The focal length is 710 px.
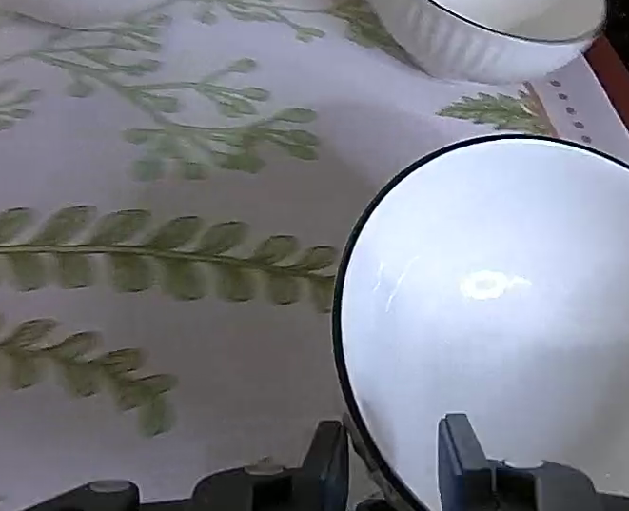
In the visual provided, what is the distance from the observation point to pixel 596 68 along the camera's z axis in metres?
0.38

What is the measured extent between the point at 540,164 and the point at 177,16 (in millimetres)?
202

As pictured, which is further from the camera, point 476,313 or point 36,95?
point 36,95

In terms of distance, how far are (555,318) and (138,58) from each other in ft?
0.69

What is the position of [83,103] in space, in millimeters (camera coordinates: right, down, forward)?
(-99, -64, 287)

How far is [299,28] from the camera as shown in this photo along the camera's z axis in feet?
1.10

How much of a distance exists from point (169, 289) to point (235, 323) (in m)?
0.03

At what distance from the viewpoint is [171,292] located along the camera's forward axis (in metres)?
0.25

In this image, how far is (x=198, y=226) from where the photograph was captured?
268 millimetres

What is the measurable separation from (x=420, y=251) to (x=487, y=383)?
0.142 feet

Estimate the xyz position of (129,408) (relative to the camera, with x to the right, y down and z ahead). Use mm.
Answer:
(-62, 50, 227)

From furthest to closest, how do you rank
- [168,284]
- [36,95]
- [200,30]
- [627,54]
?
[627,54] > [200,30] > [36,95] > [168,284]

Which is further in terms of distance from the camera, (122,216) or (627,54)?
(627,54)

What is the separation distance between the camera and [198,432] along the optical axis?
22.8cm

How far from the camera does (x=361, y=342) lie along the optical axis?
172 millimetres

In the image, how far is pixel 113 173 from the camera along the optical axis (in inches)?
10.69

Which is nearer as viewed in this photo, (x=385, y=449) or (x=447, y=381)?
(x=385, y=449)

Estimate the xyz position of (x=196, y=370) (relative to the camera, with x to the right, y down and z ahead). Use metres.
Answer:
(-0.041, 0.039, 0.239)

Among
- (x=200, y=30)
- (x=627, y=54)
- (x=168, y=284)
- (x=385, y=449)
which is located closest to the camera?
(x=385, y=449)

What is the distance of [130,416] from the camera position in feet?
0.74

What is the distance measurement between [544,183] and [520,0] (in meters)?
0.19

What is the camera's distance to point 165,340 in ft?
0.80

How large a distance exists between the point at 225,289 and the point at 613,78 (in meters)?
0.26
